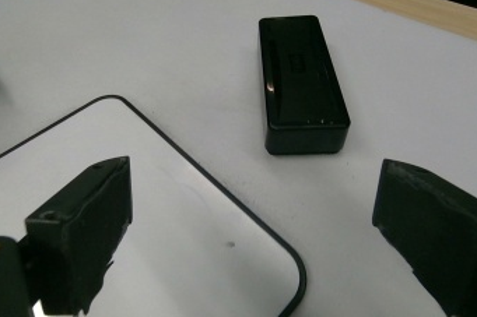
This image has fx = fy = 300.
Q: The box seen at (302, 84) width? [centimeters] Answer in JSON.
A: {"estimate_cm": 4.7}
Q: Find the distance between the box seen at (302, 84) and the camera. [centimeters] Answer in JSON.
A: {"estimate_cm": 19.9}
